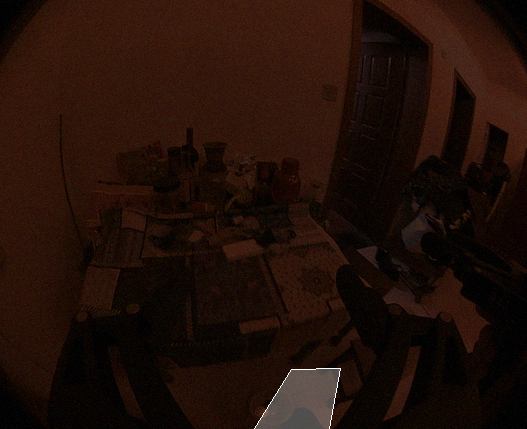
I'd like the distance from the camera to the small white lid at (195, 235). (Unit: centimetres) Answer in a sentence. The distance between the lens and the small white lid at (195, 235) is 59.2cm.
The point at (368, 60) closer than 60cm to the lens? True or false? false
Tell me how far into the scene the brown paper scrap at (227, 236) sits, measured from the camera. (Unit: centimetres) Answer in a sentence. Looking through the camera, the brown paper scrap at (227, 236) is about 56.7cm away.
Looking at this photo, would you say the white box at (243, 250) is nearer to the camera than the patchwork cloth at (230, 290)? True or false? false
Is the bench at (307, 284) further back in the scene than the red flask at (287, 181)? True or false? false
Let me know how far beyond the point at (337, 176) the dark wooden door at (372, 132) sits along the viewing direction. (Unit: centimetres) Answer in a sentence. The front-to-back separation from the point at (337, 176) back to the dark wooden door at (372, 132) is 40.1cm.
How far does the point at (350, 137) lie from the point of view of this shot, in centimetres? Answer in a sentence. The range from the camera to the point at (350, 137) is 180.4cm.
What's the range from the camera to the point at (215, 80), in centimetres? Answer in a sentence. The photo places the point at (215, 80) at a depth of 71.5cm.
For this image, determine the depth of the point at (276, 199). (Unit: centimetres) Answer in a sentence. The camera sees the point at (276, 199) at a depth of 72.3cm.
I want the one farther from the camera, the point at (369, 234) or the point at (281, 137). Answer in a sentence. Comparing the point at (369, 234) with the point at (281, 137), the object at greater depth is the point at (369, 234).
